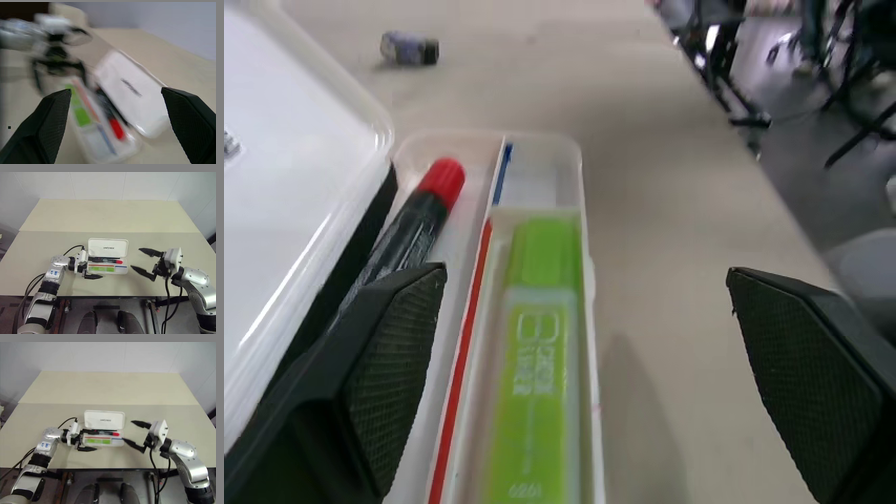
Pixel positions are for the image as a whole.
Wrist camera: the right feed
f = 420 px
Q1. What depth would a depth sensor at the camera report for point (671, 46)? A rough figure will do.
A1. 385mm

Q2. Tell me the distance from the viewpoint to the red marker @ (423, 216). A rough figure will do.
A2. 168mm

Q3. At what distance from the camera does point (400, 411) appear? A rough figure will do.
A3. 74mm

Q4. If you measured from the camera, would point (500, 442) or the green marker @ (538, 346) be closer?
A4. point (500, 442)

